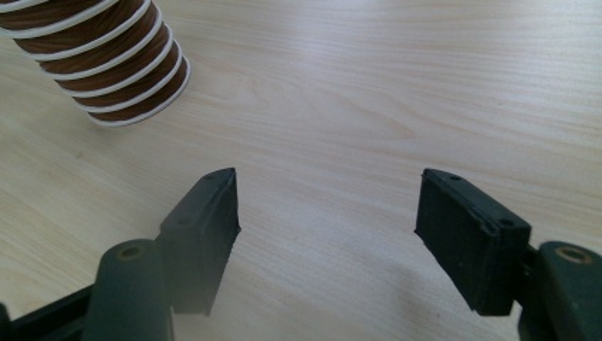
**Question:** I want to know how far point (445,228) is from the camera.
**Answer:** It's roughly 87 mm from the lens.

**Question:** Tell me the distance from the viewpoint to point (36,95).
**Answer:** About 271 mm.

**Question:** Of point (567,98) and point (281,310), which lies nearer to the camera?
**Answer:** Point (281,310) is nearer.

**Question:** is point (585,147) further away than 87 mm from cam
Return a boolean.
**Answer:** True

